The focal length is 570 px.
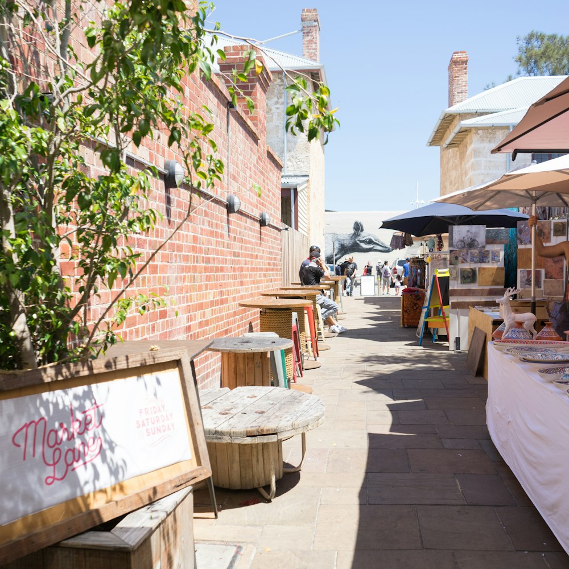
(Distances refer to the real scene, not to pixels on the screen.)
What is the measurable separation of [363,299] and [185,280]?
66.7 ft

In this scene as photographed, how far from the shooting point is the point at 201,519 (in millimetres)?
3459

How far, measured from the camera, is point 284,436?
3.40 metres

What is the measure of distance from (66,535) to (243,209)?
6.42 m

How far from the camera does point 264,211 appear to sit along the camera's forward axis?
9.84 meters

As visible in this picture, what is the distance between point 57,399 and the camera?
2119 mm

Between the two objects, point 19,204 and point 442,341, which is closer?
point 19,204

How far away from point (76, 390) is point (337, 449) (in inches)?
117

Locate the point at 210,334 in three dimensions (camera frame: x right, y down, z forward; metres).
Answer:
(-0.81, 0.55, 6.28)

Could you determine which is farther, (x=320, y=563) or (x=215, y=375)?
(x=215, y=375)

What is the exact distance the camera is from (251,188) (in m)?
8.69

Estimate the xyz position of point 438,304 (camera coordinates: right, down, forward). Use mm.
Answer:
(2894, 380, 10797)

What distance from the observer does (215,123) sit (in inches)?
253

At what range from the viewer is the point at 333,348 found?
10266 millimetres

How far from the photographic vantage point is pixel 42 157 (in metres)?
2.76

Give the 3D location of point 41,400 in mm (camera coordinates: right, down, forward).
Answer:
(-869, 415, 2057)

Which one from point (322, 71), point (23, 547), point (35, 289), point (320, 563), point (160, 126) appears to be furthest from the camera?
point (322, 71)

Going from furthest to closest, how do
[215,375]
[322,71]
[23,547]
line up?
[322,71], [215,375], [23,547]

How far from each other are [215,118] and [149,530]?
5217 mm

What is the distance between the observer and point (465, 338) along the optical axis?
9742 millimetres

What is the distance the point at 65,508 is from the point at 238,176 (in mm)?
6098

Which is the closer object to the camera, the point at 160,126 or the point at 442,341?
the point at 160,126

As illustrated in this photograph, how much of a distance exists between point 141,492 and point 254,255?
275 inches
